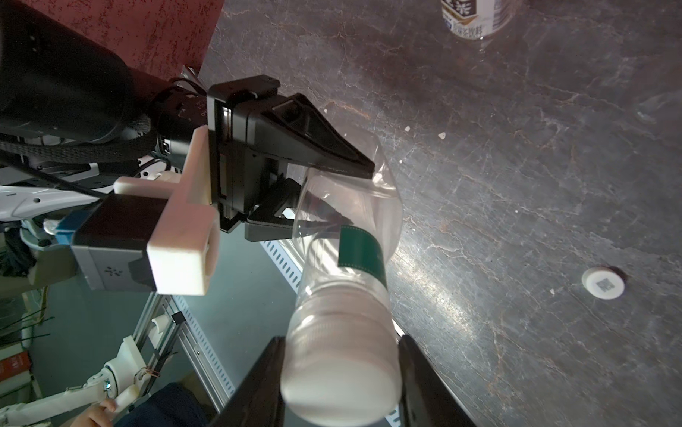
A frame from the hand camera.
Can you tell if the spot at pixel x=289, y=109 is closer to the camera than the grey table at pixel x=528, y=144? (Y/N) Y
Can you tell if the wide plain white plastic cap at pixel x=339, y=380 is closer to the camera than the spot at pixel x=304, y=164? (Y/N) Y
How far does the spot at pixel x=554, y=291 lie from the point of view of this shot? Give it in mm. That's 301 mm.
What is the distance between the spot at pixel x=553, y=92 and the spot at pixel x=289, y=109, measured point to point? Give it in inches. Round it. Somewhere around 12 in.
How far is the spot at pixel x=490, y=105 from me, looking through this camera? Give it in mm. Looks like 308 mm.
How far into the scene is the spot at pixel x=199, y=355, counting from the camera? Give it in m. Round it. Somewhere near 0.69 m.
